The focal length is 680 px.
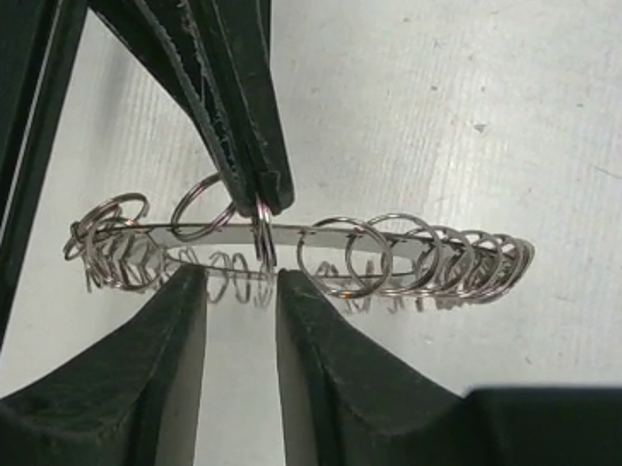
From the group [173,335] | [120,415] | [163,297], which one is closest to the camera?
[120,415]

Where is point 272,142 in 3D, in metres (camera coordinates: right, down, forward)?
(-0.008, -0.018, 0.136)

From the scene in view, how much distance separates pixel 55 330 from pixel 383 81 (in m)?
0.220

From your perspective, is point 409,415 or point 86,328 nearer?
point 409,415

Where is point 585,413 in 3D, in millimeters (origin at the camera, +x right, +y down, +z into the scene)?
(14, 9, 35)

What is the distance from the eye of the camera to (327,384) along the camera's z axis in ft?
0.279

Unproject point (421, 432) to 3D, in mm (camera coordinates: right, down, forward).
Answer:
(7, 12, 42)

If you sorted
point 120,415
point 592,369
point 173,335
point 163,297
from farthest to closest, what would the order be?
point 592,369, point 163,297, point 173,335, point 120,415

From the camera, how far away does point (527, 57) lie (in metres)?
0.357

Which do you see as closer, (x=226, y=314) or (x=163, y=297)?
(x=163, y=297)

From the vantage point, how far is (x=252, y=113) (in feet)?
0.434

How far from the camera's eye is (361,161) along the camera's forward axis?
0.355m

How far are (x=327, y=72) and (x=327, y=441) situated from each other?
31.2 cm

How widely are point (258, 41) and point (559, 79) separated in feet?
0.889

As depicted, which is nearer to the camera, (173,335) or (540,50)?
(173,335)

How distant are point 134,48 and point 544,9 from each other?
269 millimetres

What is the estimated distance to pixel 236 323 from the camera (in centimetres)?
35.1

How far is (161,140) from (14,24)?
110mm

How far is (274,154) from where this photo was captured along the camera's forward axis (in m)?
0.137

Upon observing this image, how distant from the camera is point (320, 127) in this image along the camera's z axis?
1.169ft

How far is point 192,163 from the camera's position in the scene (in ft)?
1.169

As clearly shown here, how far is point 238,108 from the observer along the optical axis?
13.1cm

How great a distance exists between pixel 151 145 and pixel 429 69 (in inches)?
6.05
